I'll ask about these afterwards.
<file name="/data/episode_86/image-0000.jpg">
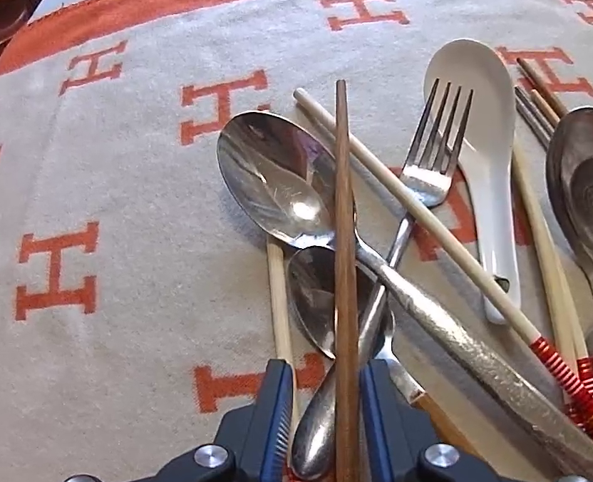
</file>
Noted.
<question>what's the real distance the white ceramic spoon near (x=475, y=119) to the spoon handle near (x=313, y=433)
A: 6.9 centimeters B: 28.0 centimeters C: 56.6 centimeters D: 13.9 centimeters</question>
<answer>D</answer>
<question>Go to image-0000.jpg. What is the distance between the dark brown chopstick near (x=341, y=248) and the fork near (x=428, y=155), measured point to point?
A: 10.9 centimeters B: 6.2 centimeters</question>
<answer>B</answer>
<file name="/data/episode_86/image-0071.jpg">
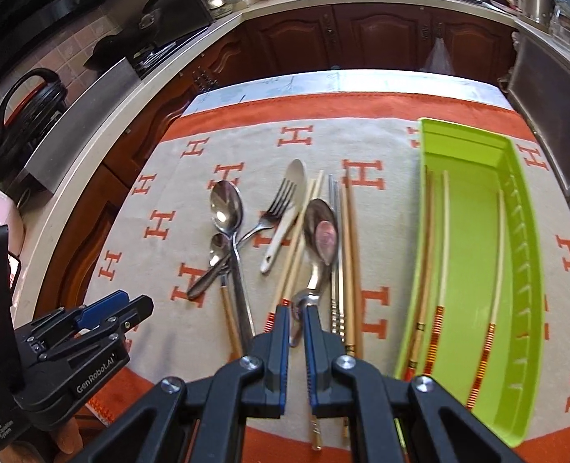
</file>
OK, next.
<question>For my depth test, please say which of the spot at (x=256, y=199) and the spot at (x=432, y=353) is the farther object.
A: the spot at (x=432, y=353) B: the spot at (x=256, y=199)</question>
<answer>B</answer>
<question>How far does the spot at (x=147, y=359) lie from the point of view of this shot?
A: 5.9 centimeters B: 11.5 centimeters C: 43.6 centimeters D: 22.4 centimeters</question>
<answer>D</answer>
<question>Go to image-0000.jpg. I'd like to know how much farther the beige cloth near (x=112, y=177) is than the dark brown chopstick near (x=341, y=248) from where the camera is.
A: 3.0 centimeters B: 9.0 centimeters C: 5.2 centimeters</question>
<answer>C</answer>
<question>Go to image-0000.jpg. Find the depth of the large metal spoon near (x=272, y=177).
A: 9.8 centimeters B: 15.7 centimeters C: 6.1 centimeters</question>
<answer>B</answer>
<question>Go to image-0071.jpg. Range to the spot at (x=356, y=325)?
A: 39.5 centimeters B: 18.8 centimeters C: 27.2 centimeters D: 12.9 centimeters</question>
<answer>B</answer>
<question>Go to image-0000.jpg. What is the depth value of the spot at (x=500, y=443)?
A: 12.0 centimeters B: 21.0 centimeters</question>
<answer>A</answer>
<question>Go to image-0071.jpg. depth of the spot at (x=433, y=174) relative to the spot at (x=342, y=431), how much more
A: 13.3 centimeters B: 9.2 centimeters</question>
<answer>B</answer>
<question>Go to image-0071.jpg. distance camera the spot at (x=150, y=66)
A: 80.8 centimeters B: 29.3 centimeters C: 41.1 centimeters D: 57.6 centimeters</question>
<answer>D</answer>
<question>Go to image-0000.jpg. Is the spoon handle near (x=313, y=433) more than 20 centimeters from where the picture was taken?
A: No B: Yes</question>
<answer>A</answer>
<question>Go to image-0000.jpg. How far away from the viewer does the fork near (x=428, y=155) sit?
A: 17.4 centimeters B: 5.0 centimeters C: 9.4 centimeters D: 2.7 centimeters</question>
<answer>A</answer>
